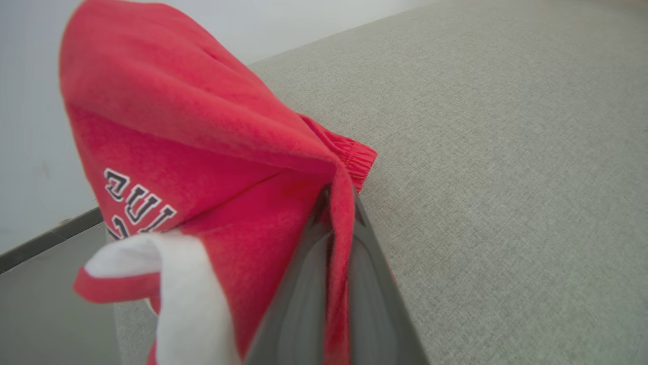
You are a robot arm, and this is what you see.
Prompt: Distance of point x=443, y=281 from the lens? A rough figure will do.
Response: Looks like 6 in.

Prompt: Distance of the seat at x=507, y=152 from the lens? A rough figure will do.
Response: Looks like 9 in.

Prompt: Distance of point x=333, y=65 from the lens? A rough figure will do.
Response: Looks like 13 in.

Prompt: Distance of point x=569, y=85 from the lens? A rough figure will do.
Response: Looks like 11 in.

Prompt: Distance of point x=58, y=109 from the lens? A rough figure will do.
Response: Looks like 18 in.

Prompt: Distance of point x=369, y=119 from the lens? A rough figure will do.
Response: Looks like 10 in.

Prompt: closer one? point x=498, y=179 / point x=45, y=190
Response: Point x=498, y=179 is closest.

